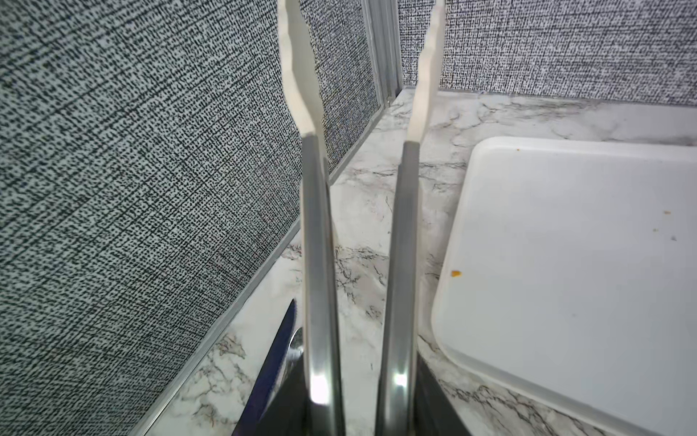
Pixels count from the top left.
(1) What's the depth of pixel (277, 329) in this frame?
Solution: Its depth is about 9.8 inches.
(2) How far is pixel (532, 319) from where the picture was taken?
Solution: 8.1 inches.
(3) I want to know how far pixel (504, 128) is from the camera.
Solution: I'd estimate 13.4 inches.
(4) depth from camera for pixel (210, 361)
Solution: About 9.7 inches from the camera.
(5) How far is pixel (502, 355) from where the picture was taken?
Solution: Around 7.7 inches.
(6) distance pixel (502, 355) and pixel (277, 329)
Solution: Around 8.1 inches, point to point.
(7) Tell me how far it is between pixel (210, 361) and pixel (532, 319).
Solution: About 12.0 inches apart.
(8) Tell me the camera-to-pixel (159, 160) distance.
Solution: I'd say 9.1 inches.
